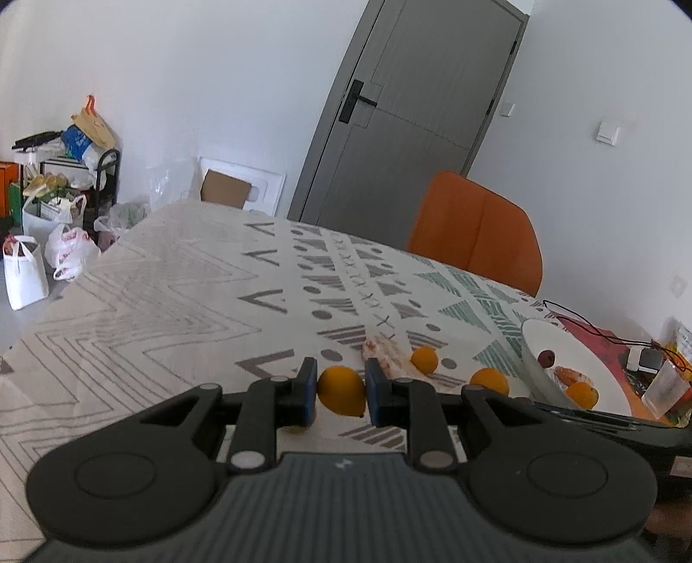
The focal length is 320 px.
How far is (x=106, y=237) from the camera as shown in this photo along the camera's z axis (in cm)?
119.9

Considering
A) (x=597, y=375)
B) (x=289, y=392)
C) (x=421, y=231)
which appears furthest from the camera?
(x=421, y=231)

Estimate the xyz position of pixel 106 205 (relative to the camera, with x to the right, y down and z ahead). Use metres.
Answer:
(-1.229, -0.438, 1.290)

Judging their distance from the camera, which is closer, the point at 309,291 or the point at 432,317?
the point at 309,291

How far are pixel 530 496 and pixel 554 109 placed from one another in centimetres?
161.2

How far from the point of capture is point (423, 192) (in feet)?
5.557

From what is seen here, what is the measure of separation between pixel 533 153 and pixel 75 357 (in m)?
1.613

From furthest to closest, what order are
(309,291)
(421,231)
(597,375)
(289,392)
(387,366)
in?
(421,231)
(597,375)
(309,291)
(387,366)
(289,392)

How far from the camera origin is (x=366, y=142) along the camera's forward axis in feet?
4.929

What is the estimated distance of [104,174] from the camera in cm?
119.0

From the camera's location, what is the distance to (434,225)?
28.12 inches

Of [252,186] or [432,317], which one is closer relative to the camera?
[432,317]

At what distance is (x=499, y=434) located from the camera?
0.212 feet

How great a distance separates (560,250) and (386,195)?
95.1 centimetres

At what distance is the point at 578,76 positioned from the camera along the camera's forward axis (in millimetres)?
892

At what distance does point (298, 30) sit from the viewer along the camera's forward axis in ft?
3.763

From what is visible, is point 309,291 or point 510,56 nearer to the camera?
point 309,291

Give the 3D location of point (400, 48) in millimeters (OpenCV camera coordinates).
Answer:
(284, -1200, 1253)

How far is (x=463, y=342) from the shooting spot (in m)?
0.330

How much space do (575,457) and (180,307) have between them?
9.92 inches

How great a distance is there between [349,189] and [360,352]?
1474mm

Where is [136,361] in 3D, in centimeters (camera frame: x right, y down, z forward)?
(-13.1, 4.5, 16.9)

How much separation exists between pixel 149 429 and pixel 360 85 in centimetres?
164.4
